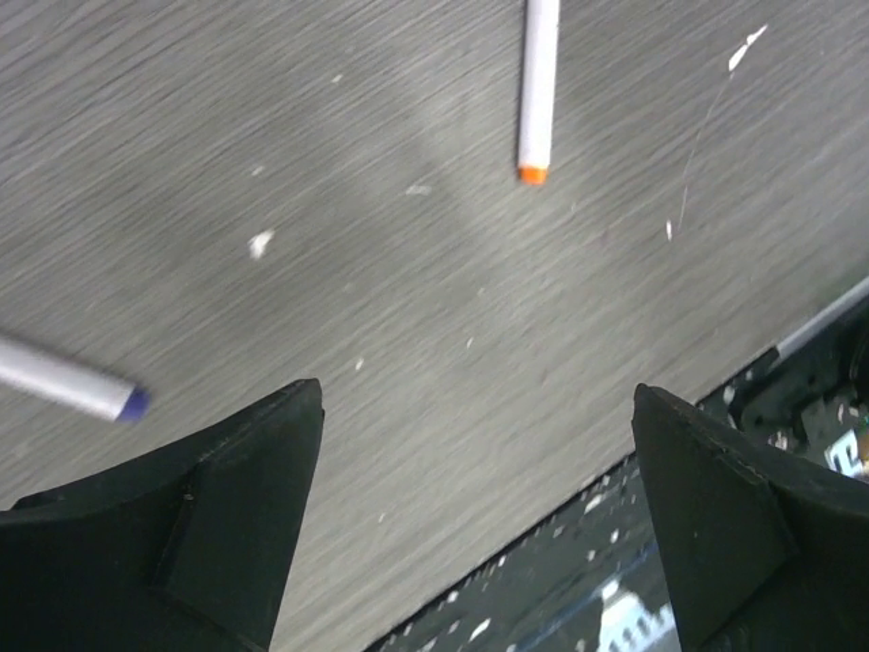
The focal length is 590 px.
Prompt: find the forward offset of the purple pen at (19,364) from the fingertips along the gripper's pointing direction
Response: 1.5 inches.

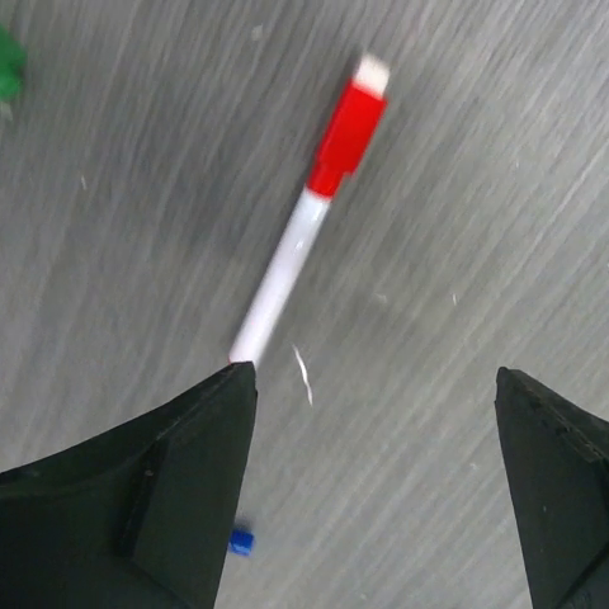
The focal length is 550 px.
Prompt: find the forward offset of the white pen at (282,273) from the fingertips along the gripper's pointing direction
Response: 1.5 inches.

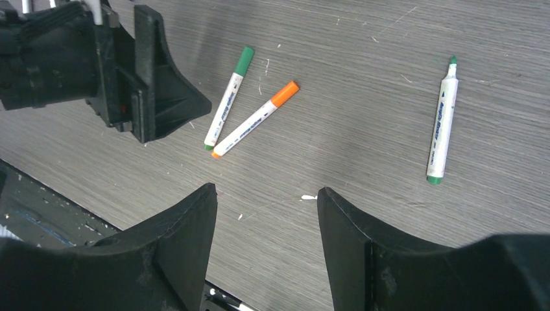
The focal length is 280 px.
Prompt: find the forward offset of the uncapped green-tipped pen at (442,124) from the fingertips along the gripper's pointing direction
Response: 3.8 inches.

